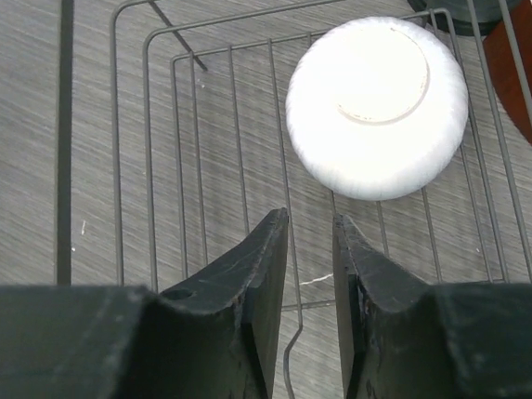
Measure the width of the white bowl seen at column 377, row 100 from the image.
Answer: About 10.6 cm across.
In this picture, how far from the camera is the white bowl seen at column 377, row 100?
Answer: Its depth is about 21.7 cm.
